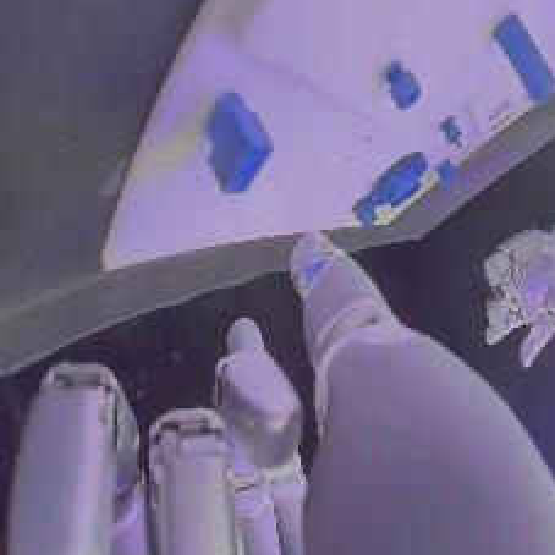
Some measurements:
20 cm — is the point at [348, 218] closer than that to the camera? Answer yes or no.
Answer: no
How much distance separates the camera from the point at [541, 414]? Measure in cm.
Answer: About 103.2 cm from the camera.
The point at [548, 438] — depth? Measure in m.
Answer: 1.013 m, roughly.
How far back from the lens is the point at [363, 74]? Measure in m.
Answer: 0.146 m from the camera.
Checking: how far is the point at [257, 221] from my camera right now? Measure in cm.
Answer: I'd say 24.0 cm.
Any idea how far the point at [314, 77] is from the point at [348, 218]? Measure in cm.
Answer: Roughly 22.7 cm.
